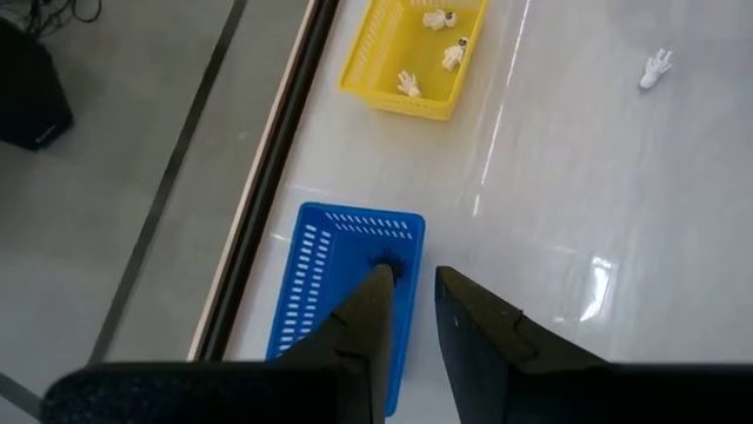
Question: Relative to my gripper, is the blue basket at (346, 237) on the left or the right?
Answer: left

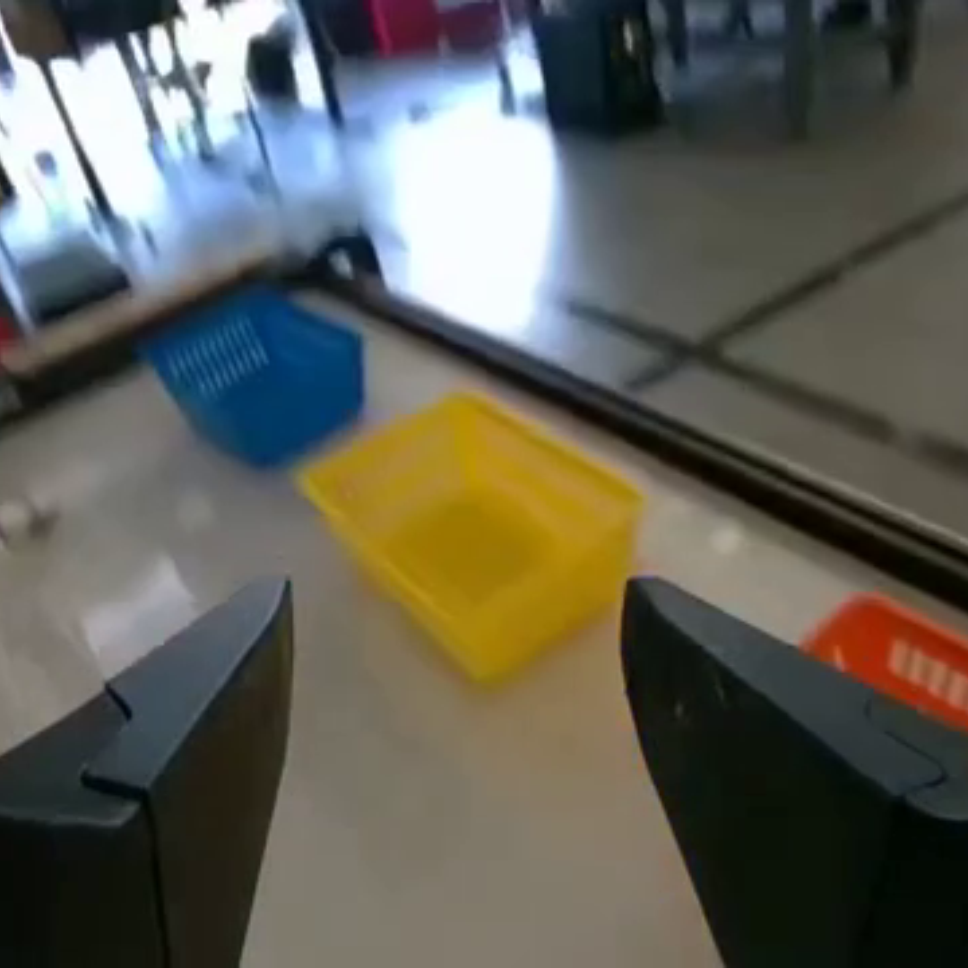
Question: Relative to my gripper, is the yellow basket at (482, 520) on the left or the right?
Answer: right

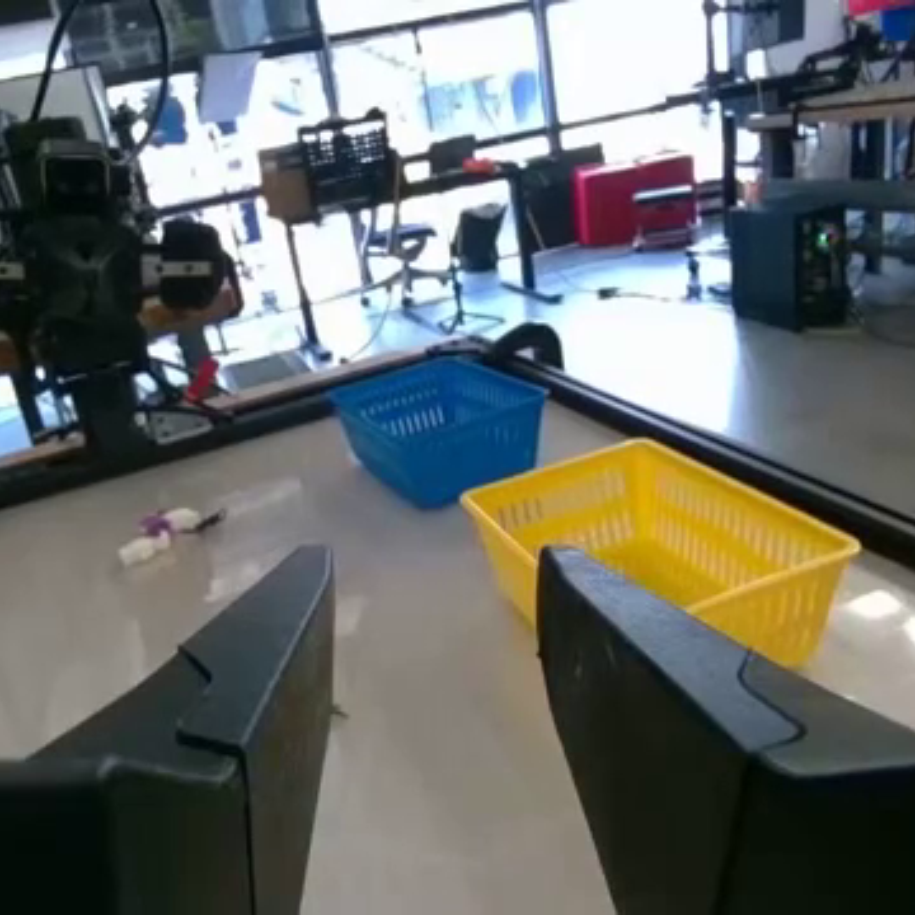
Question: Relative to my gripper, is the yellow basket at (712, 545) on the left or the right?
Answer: right

